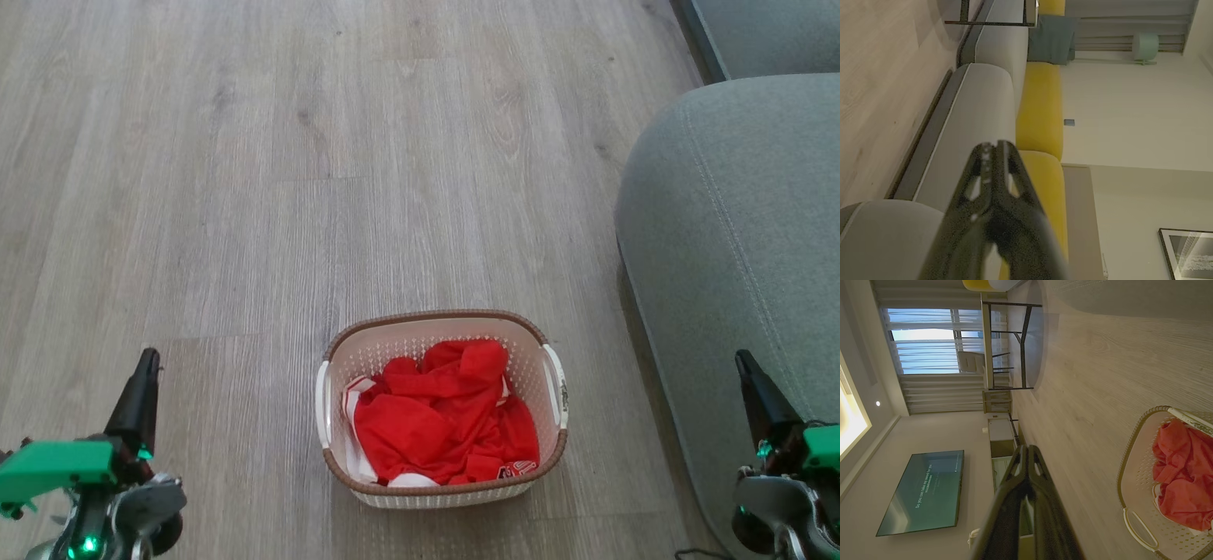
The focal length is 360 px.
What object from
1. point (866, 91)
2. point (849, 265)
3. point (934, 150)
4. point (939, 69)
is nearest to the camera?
point (849, 265)

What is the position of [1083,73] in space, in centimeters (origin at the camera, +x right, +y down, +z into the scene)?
(63.2, -75.8, 400.3)

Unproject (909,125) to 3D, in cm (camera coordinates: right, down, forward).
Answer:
(-45.3, -5.8, 134.4)

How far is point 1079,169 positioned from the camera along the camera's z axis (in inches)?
111.82

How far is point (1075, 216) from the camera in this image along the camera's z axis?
2493 millimetres

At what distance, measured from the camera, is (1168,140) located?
3.181 meters

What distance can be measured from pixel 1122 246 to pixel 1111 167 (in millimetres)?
590

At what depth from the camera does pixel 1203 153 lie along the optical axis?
307.2 centimetres

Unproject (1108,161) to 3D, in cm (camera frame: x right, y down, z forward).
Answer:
(64.7, 16.8, 292.8)

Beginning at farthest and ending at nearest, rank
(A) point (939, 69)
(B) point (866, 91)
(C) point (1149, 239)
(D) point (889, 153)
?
1. (C) point (1149, 239)
2. (A) point (939, 69)
3. (D) point (889, 153)
4. (B) point (866, 91)

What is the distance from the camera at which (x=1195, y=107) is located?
3608 millimetres

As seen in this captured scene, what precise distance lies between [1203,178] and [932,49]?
2.402 meters

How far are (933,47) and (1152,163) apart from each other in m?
2.061

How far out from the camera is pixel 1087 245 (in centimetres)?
233.8

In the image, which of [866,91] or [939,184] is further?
[939,184]

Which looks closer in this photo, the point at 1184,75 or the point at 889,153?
the point at 889,153

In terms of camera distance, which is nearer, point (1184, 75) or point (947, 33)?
point (947, 33)

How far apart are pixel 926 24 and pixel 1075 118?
2.102m

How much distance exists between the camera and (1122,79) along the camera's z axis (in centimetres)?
394.4

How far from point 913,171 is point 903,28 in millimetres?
509

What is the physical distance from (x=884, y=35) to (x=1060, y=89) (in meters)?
2.143

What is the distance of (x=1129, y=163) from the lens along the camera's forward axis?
2915mm

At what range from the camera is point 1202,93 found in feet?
12.516
